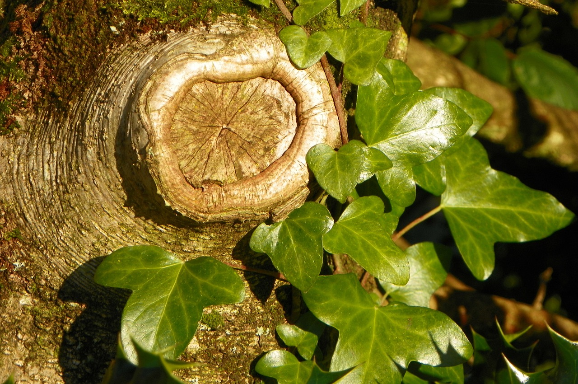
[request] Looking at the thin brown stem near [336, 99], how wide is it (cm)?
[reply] 0.3 centimetres
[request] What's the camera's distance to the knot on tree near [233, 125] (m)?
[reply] 0.246 metres
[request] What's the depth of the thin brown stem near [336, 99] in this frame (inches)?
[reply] 9.9 inches
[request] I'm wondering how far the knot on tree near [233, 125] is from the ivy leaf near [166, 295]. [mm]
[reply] 69 millimetres
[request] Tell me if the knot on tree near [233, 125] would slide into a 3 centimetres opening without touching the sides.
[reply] No
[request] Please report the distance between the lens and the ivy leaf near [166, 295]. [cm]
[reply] 25.0 centimetres
